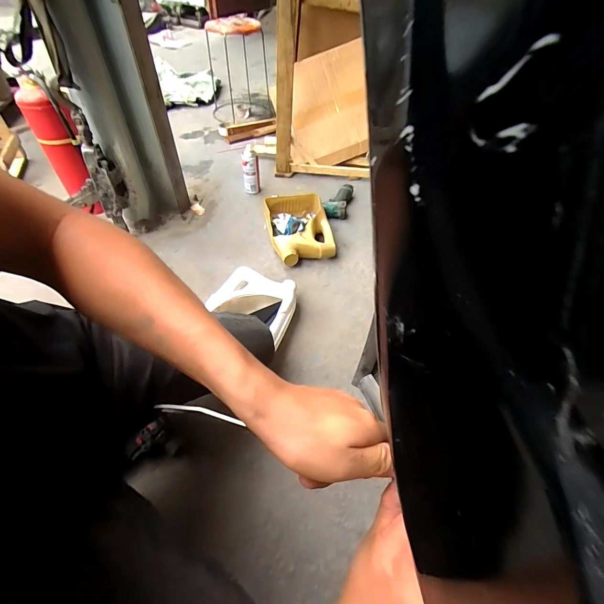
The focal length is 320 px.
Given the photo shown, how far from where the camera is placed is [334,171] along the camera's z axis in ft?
4.630

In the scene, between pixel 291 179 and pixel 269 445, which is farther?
pixel 291 179

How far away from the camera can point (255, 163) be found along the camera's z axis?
1.227 meters

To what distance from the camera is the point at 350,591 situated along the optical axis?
219mm

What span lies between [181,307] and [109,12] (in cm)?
97.0

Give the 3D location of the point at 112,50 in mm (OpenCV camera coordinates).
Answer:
(-501, -664, 843)

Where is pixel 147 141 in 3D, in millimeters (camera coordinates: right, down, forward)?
(-501, -520, 1034)

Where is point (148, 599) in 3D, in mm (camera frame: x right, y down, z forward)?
(-158, 306, 328)

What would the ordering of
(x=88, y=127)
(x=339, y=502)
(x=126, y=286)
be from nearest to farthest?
(x=126, y=286), (x=339, y=502), (x=88, y=127)

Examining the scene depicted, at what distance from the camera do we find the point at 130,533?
0.365 meters

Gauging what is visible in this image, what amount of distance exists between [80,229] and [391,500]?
0.319 metres

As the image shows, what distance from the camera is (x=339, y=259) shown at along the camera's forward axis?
3.563 ft

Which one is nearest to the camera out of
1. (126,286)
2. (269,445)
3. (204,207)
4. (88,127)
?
(269,445)

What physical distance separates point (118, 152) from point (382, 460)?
1.095 m

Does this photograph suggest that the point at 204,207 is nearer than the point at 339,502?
No

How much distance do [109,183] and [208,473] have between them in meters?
0.843

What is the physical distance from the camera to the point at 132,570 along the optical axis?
342 mm

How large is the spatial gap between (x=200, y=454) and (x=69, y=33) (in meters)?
1.080

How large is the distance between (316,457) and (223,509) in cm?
51.8

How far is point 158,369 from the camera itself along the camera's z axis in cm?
50.1

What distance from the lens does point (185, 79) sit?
2.024 m

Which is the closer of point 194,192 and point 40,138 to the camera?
point 40,138

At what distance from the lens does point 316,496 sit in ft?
2.035
